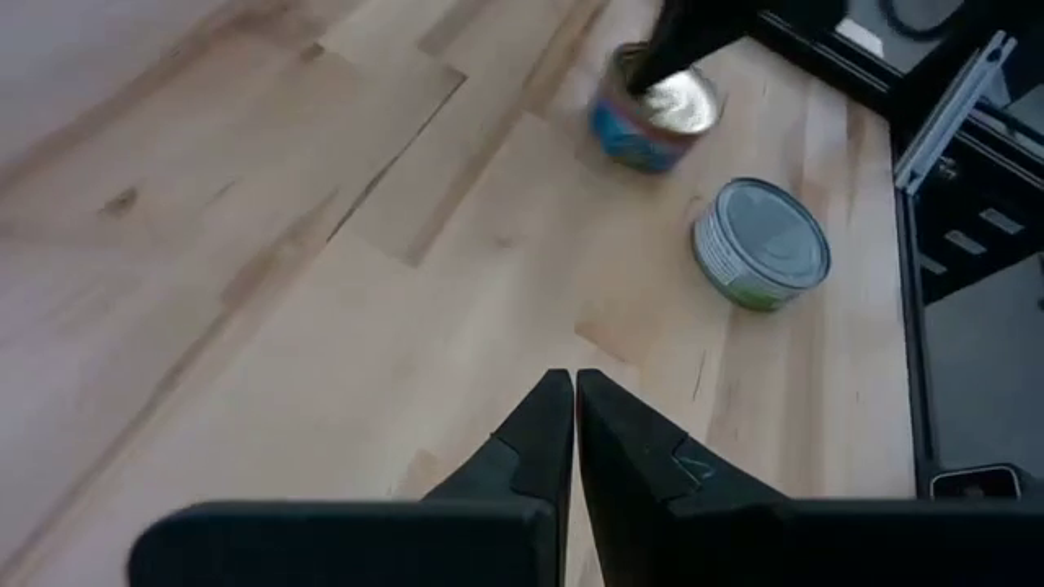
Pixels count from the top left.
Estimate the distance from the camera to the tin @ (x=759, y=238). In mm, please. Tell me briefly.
Roughly 329 mm from the viewpoint.
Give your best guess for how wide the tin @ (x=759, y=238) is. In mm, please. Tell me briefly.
It measures about 77 mm.
